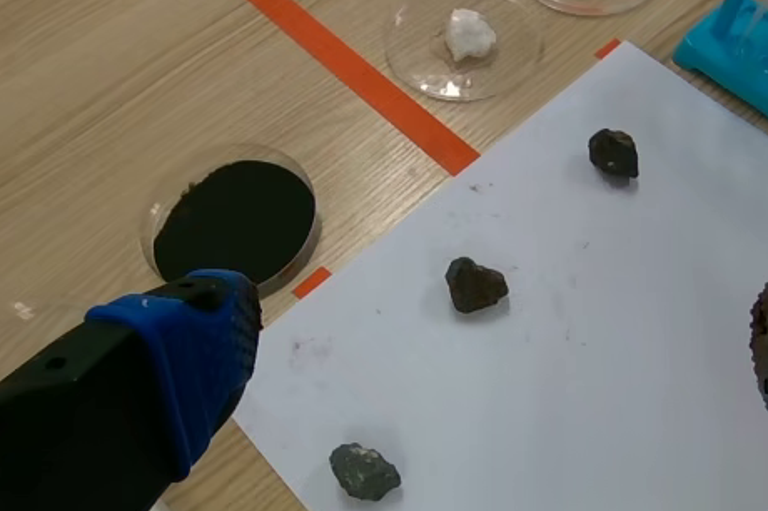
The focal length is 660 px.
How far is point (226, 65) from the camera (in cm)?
38.2
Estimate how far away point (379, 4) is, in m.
0.400
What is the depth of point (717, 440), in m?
0.280
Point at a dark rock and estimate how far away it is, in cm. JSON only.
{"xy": [363, 471], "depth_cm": 26.0}
